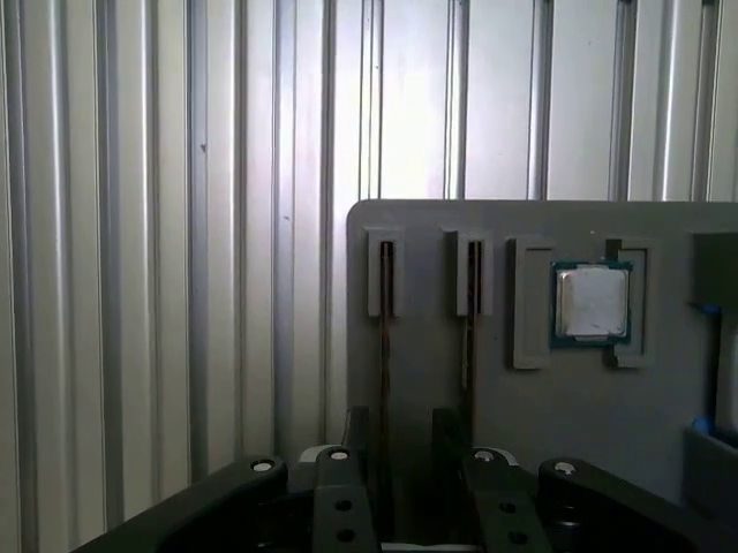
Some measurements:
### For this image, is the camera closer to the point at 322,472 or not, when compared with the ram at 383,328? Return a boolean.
true

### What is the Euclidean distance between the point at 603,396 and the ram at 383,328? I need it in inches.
4.3 inches

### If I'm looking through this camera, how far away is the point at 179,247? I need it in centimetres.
20.8 centimetres

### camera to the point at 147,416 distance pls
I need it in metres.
0.212 metres

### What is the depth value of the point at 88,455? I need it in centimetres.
21.2 centimetres

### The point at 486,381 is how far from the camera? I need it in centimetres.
20.8 centimetres

